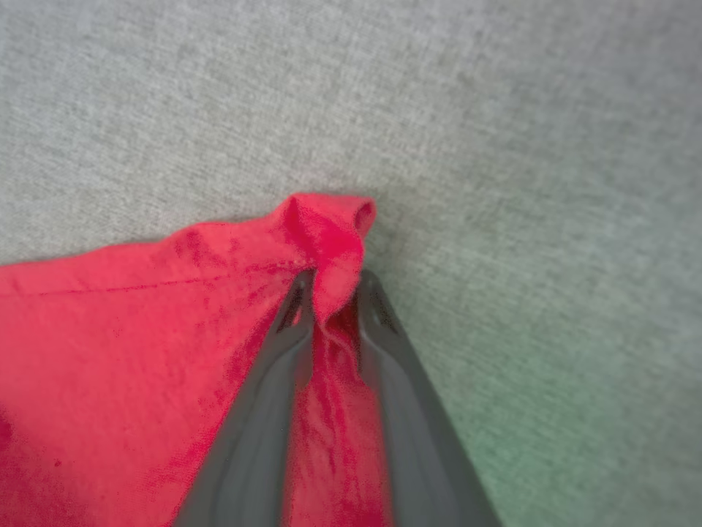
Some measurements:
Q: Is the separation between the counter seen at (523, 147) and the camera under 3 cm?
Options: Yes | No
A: No
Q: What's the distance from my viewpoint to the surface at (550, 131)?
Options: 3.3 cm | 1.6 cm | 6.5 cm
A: 6.5 cm
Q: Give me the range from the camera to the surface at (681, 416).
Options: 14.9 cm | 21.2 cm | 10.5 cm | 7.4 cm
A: 7.4 cm
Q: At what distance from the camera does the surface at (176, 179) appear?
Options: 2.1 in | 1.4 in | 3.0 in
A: 3.0 in
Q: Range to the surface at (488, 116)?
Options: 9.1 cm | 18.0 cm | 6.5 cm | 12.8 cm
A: 6.5 cm
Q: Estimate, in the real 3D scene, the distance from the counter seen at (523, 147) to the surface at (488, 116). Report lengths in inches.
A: 0.3 in.
